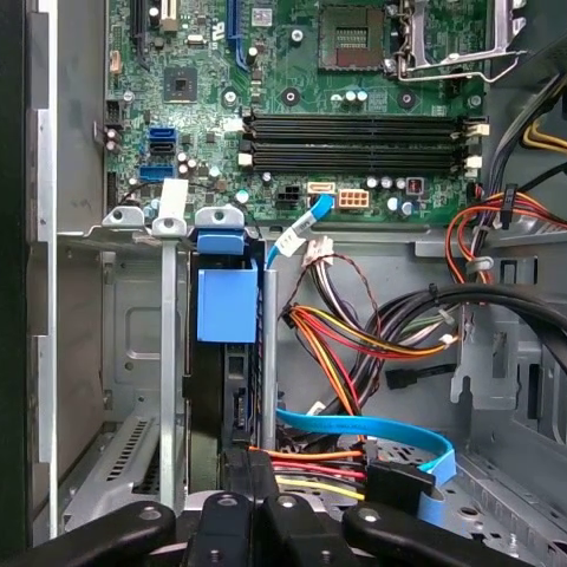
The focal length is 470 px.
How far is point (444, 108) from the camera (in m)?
0.305
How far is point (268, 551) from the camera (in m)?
0.106
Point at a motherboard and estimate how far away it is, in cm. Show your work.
Location: (272, 103)
Endpoints: (106, 112), (481, 112)
Apparent span = 481 - 106 = 375 px
Actual span ~ 24.6 cm
Distance from the camera = focal length * actual span / apparent span = 470 * 24.6 / 375 = 30.8 cm
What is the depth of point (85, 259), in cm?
28.3
